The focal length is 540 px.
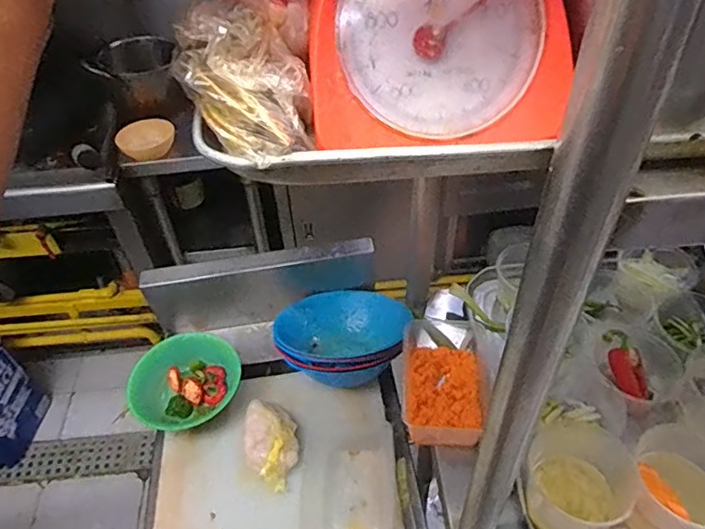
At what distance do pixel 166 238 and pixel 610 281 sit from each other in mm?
1095

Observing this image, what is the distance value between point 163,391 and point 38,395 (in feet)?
3.368

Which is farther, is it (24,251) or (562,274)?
(24,251)

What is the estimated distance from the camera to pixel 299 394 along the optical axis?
86.8 centimetres

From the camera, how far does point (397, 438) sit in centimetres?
79.9

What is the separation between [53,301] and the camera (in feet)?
5.033

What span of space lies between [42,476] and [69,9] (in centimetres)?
129.0

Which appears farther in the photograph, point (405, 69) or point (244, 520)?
point (244, 520)

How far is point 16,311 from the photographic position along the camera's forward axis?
59.93 inches

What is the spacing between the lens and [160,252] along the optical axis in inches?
58.04

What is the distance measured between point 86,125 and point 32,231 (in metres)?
0.382

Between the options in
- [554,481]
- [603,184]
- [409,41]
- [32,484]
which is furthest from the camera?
[32,484]

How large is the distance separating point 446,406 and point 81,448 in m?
1.344

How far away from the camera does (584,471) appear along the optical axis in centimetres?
66.6

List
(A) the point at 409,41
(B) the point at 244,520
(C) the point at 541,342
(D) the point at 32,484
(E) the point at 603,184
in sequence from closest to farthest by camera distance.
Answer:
(E) the point at 603,184, (A) the point at 409,41, (C) the point at 541,342, (B) the point at 244,520, (D) the point at 32,484

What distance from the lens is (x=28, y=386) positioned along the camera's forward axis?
1.608 metres

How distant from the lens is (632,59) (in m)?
0.212

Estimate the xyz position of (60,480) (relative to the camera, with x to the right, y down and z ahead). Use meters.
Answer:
(-0.843, 0.623, 1.569)

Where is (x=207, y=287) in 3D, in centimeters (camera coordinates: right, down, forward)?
(-26.3, 4.1, 98.2)

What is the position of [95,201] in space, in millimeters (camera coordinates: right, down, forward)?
(-628, -153, 1324)

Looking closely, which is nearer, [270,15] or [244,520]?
[270,15]

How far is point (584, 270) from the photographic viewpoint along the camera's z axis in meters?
0.293

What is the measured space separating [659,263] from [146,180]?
44.29 inches
